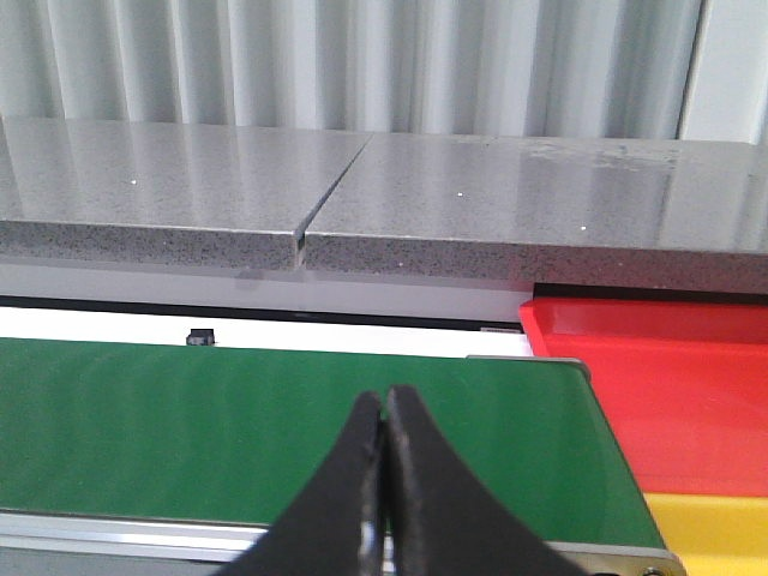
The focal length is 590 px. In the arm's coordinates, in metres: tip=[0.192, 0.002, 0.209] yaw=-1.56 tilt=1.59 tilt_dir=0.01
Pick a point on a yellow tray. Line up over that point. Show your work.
Yellow tray: at (715, 533)
Going straight down, the gripper lands: below the picture
Error right in the picture: about 0.184 m
Error up in the picture: about 0.162 m
Picture right, in the arm's axes = (cos(yaw), sin(yaw)) = (cos(-1.56), sin(-1.56)) = (0.011, -1.000)
Picture up, in the arm's axes = (-sin(yaw), cos(yaw)) = (1.000, 0.011)
Move = error right * picture right + error up * picture up = 0.184 * (0.011, -1.000) + 0.162 * (1.000, 0.011) = (0.164, -0.182) m
Target = tip + move = (0.192, 0.002) + (0.164, -0.182) = (0.356, -0.180) m
Length of the move = sqrt(0.164^2 + (-0.182)^2) = 0.245 m
Lined up already (within 0.02 m)? 0.245 >= 0.02, so no
